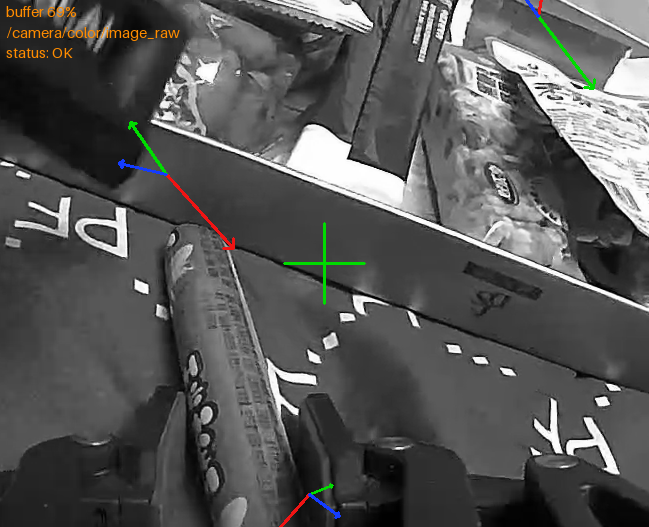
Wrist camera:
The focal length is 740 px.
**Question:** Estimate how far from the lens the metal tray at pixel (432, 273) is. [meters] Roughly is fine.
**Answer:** 0.21 m

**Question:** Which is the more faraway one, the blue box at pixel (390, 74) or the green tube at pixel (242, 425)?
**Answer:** The blue box

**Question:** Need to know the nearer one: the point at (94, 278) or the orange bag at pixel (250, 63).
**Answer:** The point at (94, 278)

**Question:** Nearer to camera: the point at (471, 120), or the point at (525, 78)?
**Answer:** The point at (471, 120)

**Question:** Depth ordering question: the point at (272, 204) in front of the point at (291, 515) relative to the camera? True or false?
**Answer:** False

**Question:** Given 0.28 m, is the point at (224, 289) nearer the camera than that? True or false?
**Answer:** True

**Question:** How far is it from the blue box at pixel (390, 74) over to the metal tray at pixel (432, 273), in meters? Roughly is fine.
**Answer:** 0.09 m

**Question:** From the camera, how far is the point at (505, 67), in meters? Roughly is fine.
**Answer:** 0.32 m

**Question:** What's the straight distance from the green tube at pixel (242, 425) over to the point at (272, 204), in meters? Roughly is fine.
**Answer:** 0.09 m

